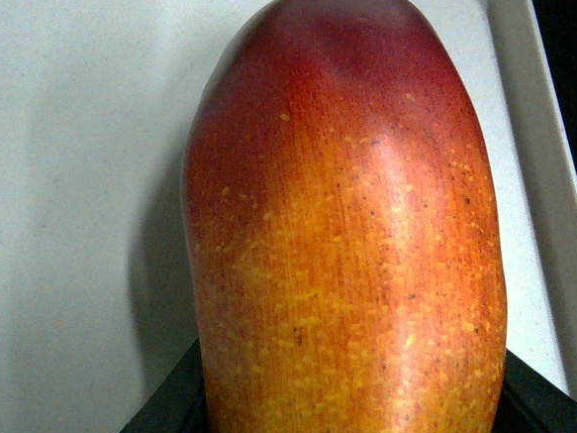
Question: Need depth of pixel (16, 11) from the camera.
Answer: Depth: 0.124 meters.

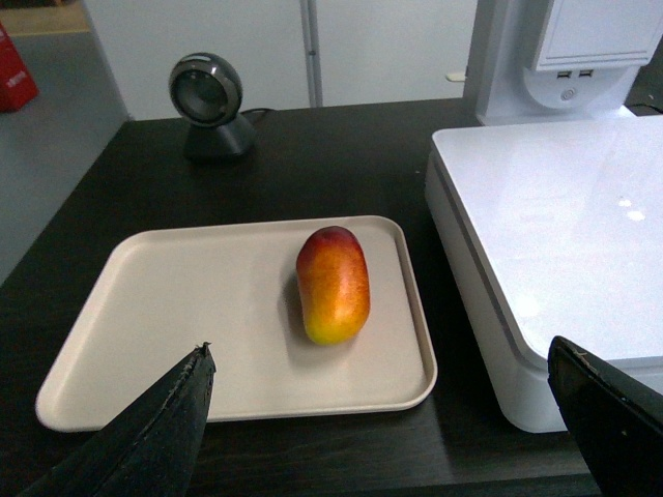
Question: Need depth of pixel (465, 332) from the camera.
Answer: Depth: 0.343 meters.

